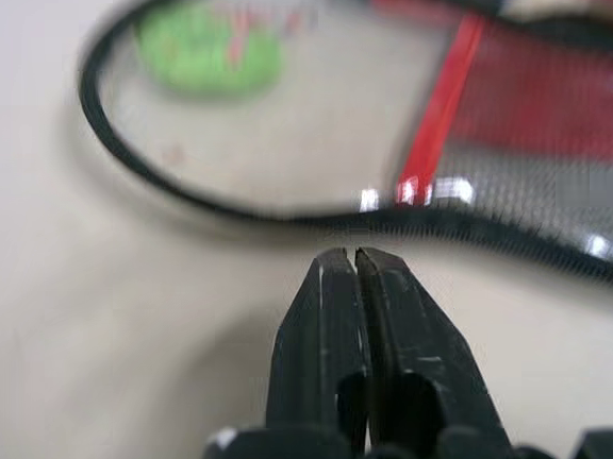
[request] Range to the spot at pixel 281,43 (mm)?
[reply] 192 millimeters
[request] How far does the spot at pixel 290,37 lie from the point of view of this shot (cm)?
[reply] 19.4 centimeters
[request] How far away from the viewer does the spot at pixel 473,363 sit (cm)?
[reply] 6.4 centimeters
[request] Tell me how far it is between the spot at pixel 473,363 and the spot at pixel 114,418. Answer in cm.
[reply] 8.2 centimeters
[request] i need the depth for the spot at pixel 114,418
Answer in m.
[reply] 0.099 meters
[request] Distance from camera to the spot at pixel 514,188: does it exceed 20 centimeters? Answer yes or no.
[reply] No
